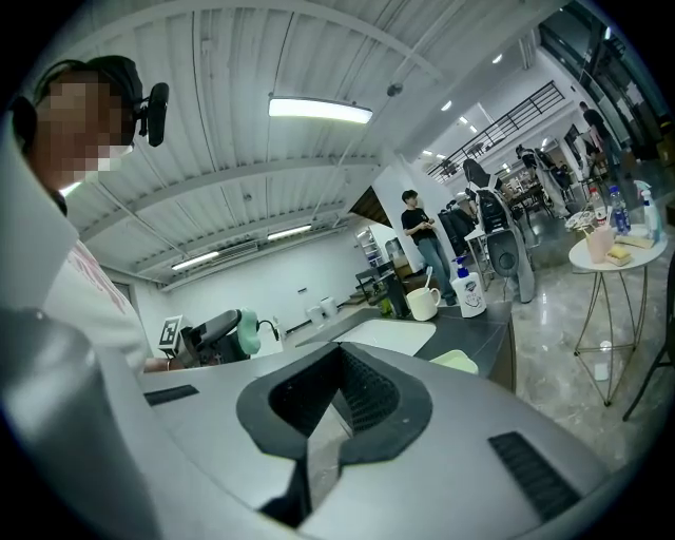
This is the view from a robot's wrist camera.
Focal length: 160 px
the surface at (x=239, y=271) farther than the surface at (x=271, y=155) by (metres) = 2.31
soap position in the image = (x=246, y=330)
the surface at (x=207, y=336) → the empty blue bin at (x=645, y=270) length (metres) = not in the image
